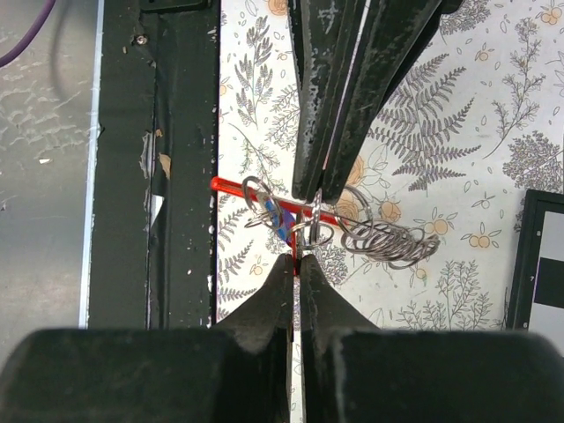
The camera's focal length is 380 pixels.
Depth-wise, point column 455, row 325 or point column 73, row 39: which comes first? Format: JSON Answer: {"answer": "point column 455, row 325"}
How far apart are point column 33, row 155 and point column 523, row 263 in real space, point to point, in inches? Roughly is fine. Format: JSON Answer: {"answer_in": 18}
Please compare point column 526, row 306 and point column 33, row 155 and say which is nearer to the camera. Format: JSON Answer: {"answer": "point column 526, row 306"}
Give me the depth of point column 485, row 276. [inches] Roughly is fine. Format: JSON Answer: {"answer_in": 12}
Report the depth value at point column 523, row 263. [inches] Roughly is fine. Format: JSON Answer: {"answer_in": 11}
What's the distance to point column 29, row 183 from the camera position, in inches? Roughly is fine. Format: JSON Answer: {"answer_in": 15}
